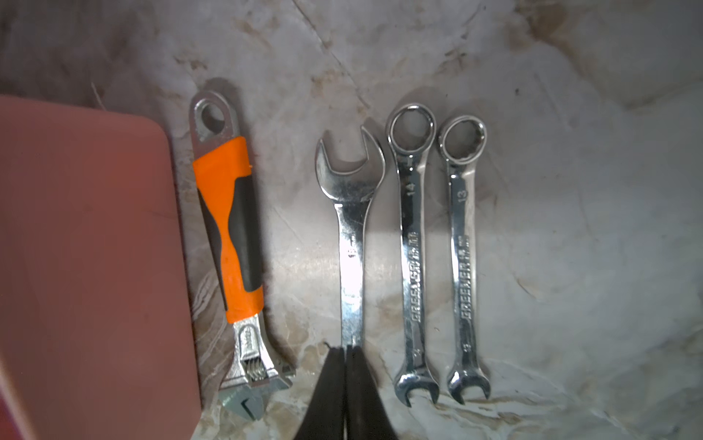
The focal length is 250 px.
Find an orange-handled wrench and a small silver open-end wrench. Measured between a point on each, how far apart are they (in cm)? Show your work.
Orange-handled wrench: pixel (257, 373), depth ~ 16.5 cm
Small silver open-end wrench: pixel (350, 188), depth ~ 13.1 cm
Difference in the image plane ~ 12.7 cm
Depth difference = 16.5 - 13.1 = 3.4 cm
Total distance = sqrt(difference in the image plane**2 + depth difference**2) = sqrt(12.7**2 + 3.4**2) = 13.1 cm
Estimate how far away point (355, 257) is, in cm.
14.3
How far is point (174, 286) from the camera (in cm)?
15.0
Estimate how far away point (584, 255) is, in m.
0.13
